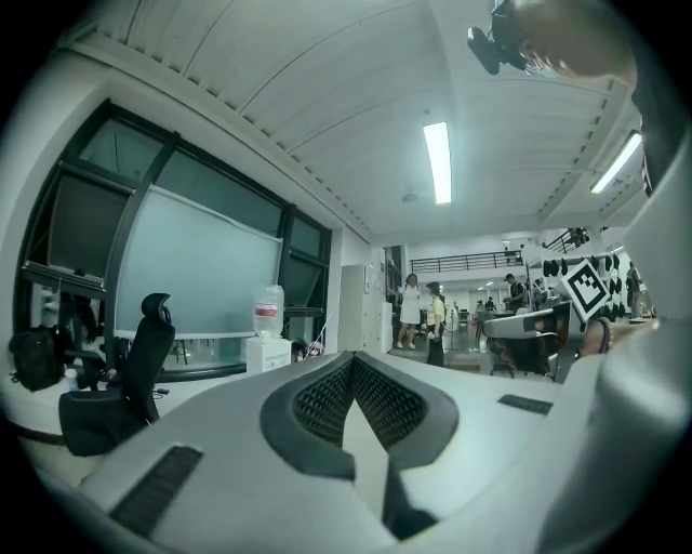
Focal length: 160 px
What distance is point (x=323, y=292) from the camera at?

8.7 feet

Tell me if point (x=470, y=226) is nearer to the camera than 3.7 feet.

No

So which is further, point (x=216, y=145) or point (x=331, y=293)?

Point (x=331, y=293)

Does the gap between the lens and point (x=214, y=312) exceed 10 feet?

No

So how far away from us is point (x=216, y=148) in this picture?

3.6 feet

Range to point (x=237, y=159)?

4.3 feet

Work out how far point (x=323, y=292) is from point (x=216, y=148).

7.7 feet

